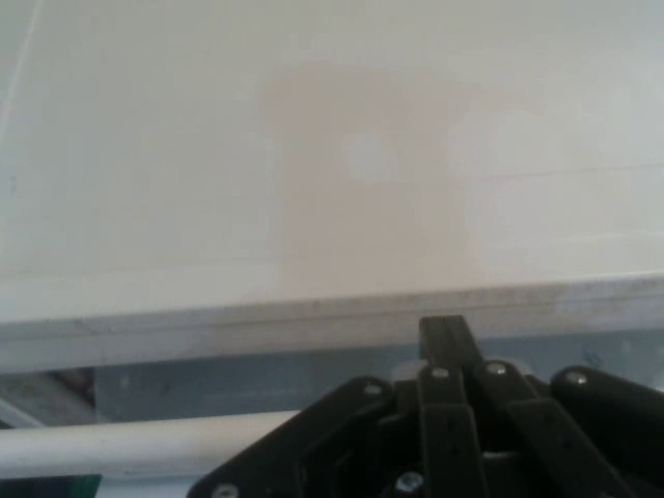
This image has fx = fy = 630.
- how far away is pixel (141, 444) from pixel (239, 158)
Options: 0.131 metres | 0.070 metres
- 0.131 metres
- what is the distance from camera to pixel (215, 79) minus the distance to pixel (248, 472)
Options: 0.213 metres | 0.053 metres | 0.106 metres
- 0.213 metres
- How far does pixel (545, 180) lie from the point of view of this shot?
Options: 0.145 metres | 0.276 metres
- 0.276 metres
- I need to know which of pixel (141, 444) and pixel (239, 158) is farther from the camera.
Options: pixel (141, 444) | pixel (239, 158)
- pixel (239, 158)
